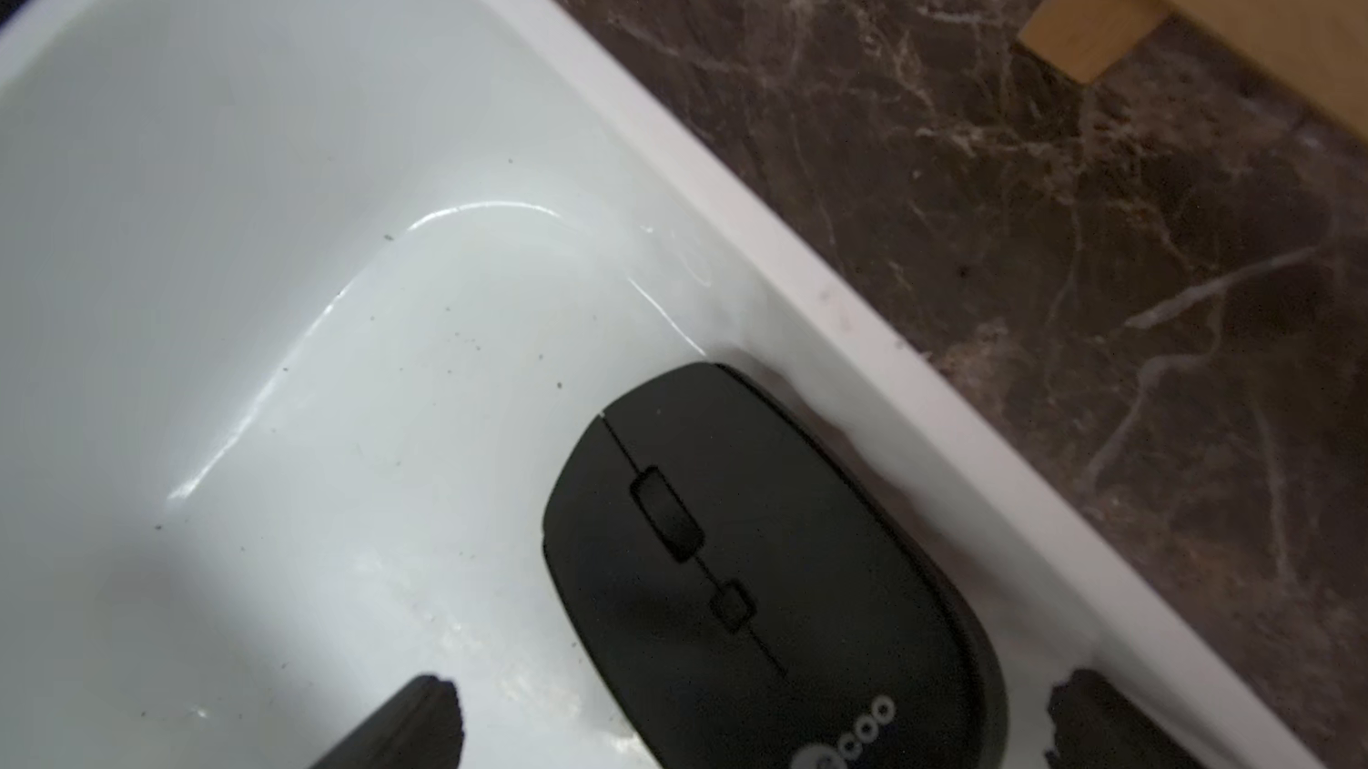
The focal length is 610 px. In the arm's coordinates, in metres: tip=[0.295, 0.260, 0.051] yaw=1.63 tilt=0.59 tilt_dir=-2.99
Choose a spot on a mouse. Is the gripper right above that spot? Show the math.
Mouse: at (768, 629)
Spot straight below the gripper: (751, 691)
Error right in the picture ~ 0.003 m
Error up in the picture ~ 0.009 m
Picture right, in the arm's axes = (cos(yaw), sin(yaw)) = (cos(1.63), sin(1.63)) = (-0.059, 0.998)
Picture up, in the arm's axes = (-sin(yaw), cos(yaw)) = (-0.998, -0.059)
Move = error right * picture right + error up * picture up = 0.003 * (-0.059, 0.998) + 0.009 * (-0.998, -0.059) = (-0.009, 0.002) m
Goal = tip + move = (0.295, 0.260) + (-0.009, 0.002) = (0.286, 0.262) m
Length of the move = sqrt((-0.009)**2 + 0.002**2) = 0.009 m
Lined up (within 0.02 m)? 0.009 < 0.02, so yes
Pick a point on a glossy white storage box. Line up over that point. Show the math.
Glossy white storage box: at (165, 145)
Spot straight below the gripper: (751, 691)
Error right in the picture ~ -0.091 m
Error up in the picture ~ 0.081 m
Picture right, in the arm's axes = (cos(yaw), sin(yaw)) = (cos(1.63), sin(1.63)) = (-0.059, 0.998)
Picture up, in the arm's axes = (-sin(yaw), cos(yaw)) = (-0.998, -0.059)
Move = error right * picture right + error up * picture up = -0.091 * (-0.059, 0.998) + 0.081 * (-0.998, -0.059) = (-0.075, -0.096) m
Goal = tip + move = (0.295, 0.260) + (-0.075, -0.096) = (0.220, 0.164) m
Length of the move = sqrt((-0.075)**2 + (-0.096)**2) = 0.122 m
Lined up already (within 0.02 m)? 0.122 >= 0.02, so no
